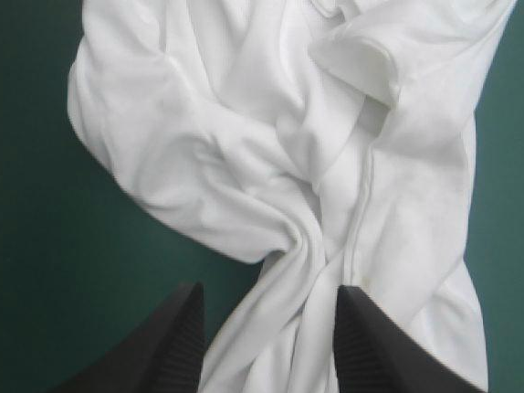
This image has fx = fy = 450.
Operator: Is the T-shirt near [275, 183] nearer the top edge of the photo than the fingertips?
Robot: Yes.
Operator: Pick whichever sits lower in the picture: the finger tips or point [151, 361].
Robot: Point [151, 361].
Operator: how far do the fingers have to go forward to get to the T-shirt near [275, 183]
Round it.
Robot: 13 centimeters.
